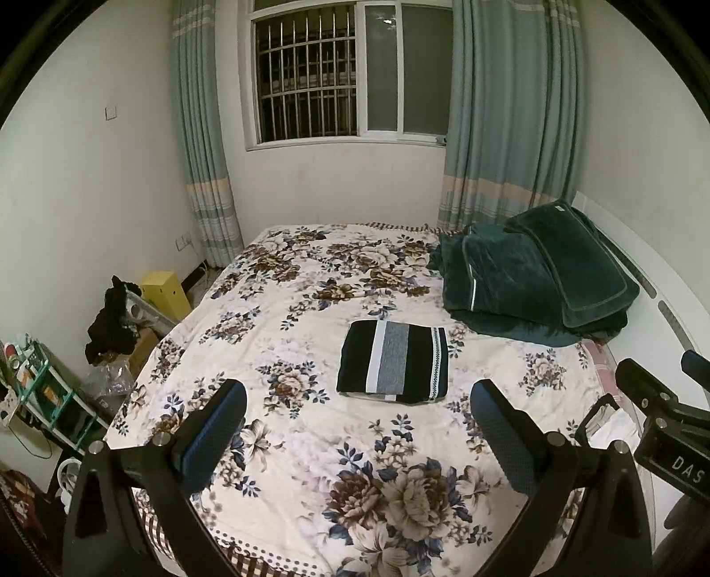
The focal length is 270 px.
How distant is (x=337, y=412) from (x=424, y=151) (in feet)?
4.567

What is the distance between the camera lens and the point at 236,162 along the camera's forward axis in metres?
1.547

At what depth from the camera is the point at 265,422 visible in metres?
0.631

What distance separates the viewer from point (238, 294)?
1.039 meters

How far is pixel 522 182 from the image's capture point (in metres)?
1.264

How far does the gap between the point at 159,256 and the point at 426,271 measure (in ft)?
5.593

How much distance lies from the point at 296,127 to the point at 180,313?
142.8cm

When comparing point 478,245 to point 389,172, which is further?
point 389,172

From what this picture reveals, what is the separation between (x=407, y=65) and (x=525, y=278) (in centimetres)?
132.6

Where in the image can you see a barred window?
[306,76]

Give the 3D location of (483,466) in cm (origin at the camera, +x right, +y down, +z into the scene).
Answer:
(30.4, 40.9, 51.5)

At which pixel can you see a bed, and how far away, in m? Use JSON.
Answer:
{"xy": [311, 444], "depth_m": 0.588}

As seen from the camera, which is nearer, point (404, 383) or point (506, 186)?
point (404, 383)

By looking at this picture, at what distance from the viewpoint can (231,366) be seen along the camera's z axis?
2.523 feet

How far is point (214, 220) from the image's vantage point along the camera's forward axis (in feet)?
5.495

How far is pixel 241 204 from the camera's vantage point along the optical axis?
68.41 inches

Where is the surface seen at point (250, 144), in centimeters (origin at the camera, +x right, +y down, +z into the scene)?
(-72.0, -102.5, 151.2)

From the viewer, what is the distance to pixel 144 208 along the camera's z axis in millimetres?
1276

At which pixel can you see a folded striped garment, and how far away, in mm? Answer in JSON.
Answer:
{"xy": [394, 363], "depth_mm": 680}

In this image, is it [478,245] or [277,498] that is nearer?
[277,498]
